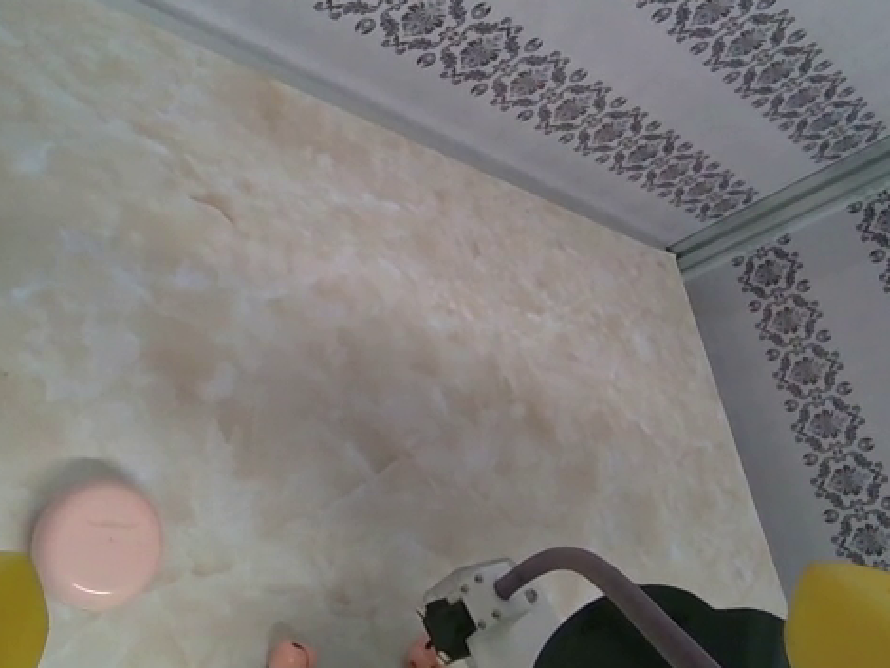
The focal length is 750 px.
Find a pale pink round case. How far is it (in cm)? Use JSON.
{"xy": [95, 539], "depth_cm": 28.4}
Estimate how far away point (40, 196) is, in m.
0.346
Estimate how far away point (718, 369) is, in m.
0.869
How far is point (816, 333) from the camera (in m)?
0.798
